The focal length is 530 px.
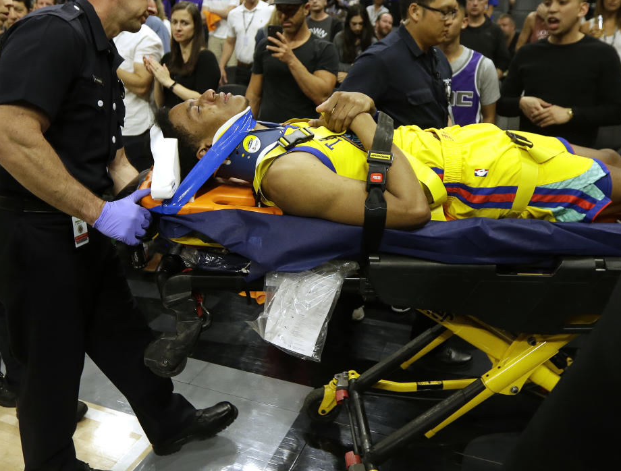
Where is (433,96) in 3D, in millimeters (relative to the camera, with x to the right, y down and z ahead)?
(653, -735, 2727)

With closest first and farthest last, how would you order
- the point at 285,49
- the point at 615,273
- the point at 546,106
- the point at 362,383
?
the point at 615,273 → the point at 362,383 → the point at 546,106 → the point at 285,49

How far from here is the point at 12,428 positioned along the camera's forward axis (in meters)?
2.74

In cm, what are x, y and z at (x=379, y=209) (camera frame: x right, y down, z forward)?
(23, -9, 175)

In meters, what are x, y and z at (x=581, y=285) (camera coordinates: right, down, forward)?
(0.92, 0.17, 1.73)

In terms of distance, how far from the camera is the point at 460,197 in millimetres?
2134

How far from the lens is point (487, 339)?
1987mm

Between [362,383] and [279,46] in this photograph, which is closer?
[362,383]

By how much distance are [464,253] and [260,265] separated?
0.70m

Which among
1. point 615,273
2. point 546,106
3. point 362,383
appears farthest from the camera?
point 546,106

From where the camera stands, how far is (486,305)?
5.88 ft

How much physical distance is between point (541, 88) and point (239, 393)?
8.57 feet

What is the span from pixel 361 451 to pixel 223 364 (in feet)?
4.14

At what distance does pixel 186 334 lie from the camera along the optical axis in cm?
192

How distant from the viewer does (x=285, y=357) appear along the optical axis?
3.15 m

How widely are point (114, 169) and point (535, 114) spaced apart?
2.36 m

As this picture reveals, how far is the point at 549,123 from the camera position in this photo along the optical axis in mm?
3022

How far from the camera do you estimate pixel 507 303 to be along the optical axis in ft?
5.84

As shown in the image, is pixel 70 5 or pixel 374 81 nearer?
pixel 70 5

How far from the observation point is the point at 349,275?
1.85 meters

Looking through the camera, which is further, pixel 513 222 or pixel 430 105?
pixel 430 105

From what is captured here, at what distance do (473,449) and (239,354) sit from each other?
1.43m

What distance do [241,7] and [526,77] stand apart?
10.6ft
